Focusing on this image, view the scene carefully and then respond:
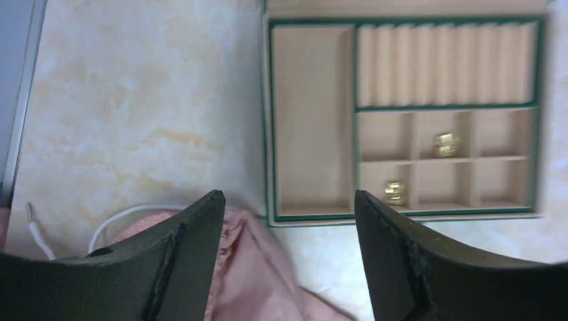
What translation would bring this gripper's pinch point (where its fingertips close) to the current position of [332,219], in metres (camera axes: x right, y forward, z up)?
(0.036, 0.087, -0.028)

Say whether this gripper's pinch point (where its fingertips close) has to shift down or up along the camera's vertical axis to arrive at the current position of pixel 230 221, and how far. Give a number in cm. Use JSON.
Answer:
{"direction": "down", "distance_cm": 3.6}

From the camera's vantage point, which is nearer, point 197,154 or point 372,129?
point 372,129

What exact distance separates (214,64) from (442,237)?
0.827ft

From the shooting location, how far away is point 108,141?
283mm

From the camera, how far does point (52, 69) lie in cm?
27.6

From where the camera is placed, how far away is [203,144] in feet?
0.93

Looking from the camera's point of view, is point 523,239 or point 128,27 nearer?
point 128,27

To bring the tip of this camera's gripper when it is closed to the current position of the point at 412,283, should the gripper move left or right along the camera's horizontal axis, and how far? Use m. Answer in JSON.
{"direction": "right", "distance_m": 0.034}

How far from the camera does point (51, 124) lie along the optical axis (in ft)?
0.92

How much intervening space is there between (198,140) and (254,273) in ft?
0.45

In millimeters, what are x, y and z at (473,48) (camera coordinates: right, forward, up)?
(142, 221, 86)

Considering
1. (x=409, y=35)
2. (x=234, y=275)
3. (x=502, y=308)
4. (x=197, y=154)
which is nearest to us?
(x=502, y=308)

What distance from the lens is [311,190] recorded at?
0.802ft

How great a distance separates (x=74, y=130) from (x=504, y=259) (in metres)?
0.34

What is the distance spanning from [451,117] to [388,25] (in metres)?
0.09

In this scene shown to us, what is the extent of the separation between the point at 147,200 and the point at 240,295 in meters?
0.13

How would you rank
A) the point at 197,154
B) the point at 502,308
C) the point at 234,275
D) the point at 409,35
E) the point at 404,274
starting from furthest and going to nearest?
the point at 197,154 → the point at 234,275 → the point at 409,35 → the point at 404,274 → the point at 502,308

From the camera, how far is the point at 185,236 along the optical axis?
9.3cm

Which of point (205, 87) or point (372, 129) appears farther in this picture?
point (205, 87)

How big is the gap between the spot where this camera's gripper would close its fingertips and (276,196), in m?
0.08

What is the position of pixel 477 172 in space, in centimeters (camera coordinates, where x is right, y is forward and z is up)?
(15.5, 23.6, -1.0)

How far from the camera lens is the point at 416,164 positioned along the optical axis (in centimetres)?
23.6

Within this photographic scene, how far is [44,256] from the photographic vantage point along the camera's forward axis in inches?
11.44

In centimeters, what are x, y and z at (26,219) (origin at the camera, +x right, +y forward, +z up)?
(-26.4, 28.8, -6.0)

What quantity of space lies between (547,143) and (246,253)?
0.32 metres

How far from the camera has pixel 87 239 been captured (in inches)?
11.44
